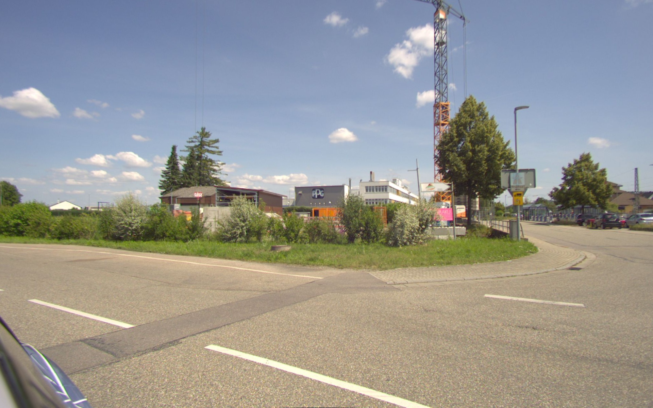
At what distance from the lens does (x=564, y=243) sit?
1712 cm

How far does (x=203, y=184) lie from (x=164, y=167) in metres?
8.58

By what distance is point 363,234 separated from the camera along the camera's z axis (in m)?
16.3

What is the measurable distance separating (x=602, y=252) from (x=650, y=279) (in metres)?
6.94

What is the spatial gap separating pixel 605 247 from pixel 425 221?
788 centimetres

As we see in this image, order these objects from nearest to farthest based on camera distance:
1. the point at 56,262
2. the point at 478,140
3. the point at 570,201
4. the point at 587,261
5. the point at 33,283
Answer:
the point at 33,283
the point at 587,261
the point at 56,262
the point at 478,140
the point at 570,201

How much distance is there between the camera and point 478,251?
1254cm

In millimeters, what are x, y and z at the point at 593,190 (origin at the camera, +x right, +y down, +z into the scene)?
(35893, -1547, 44682)

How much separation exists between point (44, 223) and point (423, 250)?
24.7 meters

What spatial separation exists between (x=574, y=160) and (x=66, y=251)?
58.3 m

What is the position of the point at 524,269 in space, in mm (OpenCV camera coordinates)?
(5381, 1720, 8980)

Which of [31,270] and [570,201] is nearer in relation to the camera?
[31,270]

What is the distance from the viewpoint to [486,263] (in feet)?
33.0

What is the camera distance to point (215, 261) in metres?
12.0

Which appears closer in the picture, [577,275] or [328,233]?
[577,275]

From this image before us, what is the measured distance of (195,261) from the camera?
39.0 feet

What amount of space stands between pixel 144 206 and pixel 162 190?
4815cm

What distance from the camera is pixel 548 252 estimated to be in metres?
12.8

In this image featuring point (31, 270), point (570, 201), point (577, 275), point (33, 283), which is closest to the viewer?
point (33, 283)

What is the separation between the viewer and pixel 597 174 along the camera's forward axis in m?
44.5

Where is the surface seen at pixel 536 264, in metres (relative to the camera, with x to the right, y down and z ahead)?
(6.42, 1.79, 10.14)

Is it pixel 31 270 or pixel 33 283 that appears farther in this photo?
pixel 31 270

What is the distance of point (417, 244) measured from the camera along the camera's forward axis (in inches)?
587
